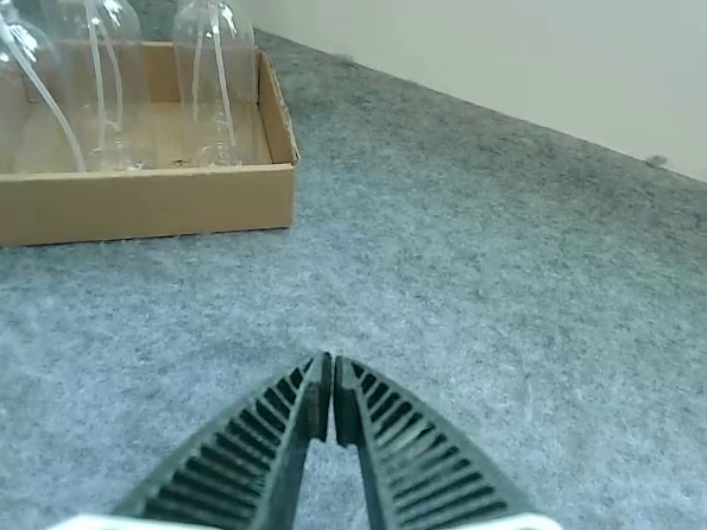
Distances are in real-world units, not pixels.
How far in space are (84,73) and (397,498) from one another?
273 millimetres

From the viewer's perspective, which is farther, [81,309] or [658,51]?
[658,51]

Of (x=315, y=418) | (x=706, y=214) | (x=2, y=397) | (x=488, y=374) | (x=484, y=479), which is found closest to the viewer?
(x=484, y=479)

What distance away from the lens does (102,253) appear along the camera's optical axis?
270 millimetres

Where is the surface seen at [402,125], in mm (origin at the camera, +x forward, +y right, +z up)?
(398, 36, 104)

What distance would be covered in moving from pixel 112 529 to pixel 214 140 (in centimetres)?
27.0

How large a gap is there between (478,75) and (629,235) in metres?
0.18

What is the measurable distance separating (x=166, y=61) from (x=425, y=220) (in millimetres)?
202

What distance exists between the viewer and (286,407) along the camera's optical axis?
0.11 metres

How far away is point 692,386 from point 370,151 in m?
0.23

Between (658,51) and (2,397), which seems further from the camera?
(658,51)

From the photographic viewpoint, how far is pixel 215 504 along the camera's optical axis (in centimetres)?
8.2

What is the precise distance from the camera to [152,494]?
0.263ft

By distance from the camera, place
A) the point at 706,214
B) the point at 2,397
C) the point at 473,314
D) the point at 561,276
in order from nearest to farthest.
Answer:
1. the point at 2,397
2. the point at 473,314
3. the point at 561,276
4. the point at 706,214

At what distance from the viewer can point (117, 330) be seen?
23.8 centimetres

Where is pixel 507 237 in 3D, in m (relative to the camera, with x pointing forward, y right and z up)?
(0.317, 0.092, 0.017)

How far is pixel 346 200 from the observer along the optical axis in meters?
0.33

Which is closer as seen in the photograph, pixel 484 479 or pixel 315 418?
pixel 484 479

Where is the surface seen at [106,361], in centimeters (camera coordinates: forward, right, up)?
(22.6, -10.2, -4.0)

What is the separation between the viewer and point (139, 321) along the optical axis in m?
0.24

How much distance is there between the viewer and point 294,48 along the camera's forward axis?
473 mm

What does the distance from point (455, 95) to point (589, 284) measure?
0.21 m

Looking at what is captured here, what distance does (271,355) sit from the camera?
0.24m
